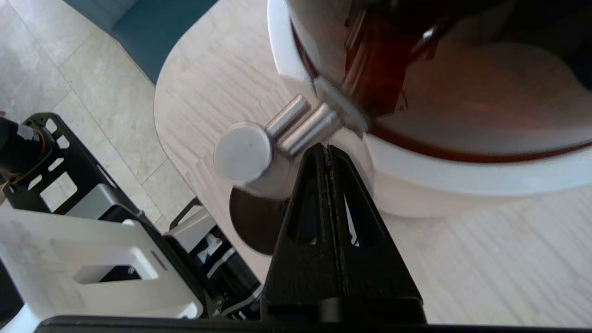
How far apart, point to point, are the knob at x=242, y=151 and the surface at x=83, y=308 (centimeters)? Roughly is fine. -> 27 cm
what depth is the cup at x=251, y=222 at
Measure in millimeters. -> 226 mm
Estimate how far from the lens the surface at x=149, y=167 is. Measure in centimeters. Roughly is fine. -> 142 cm
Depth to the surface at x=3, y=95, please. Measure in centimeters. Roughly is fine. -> 183 cm
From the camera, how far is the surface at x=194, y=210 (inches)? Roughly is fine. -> 41 in
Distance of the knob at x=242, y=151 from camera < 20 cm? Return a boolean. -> true
